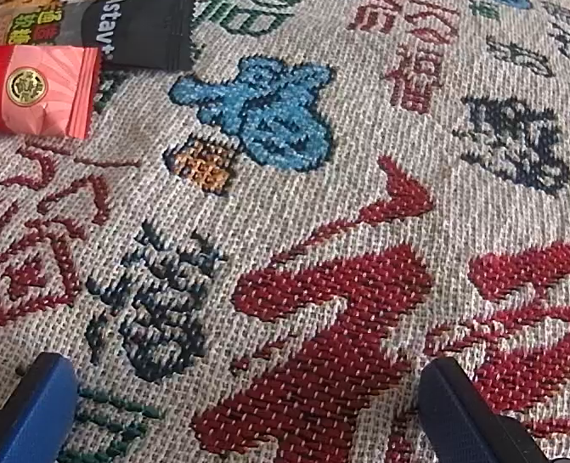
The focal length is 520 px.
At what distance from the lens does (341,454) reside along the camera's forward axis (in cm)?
11.0

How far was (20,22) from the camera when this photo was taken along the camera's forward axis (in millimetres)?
182

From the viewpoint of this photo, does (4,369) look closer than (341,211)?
Yes

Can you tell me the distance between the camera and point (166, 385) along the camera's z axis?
0.383ft

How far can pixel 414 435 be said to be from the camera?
0.113 metres

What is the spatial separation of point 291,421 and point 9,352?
71mm

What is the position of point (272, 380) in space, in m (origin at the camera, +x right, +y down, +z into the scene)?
(-0.003, 0.035, 0.120)

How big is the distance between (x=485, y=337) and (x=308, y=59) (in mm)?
122

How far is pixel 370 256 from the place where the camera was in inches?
5.63

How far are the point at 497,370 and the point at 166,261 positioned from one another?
0.091 meters

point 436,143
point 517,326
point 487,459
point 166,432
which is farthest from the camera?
point 436,143

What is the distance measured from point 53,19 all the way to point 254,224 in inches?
4.87

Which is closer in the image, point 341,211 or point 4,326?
point 4,326

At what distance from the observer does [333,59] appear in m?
0.195

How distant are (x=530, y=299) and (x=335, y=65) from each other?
0.112 m

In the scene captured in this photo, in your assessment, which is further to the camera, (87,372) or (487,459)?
(87,372)

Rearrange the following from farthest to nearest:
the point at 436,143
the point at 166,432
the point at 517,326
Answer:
the point at 436,143 → the point at 517,326 → the point at 166,432

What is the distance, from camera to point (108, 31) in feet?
0.601

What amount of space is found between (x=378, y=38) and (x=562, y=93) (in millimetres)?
83

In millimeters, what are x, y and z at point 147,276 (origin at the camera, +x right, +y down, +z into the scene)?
(-36, 12, 134)

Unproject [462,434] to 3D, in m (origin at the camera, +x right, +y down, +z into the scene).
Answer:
(0.034, 0.038, 0.089)

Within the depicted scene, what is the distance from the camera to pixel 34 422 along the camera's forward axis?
8.2 cm

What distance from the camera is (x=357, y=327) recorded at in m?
0.130
